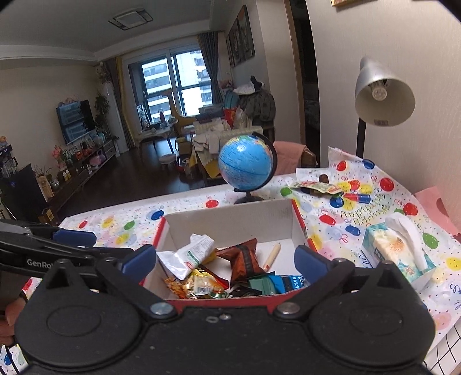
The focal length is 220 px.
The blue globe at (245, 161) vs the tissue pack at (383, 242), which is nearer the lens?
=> the tissue pack
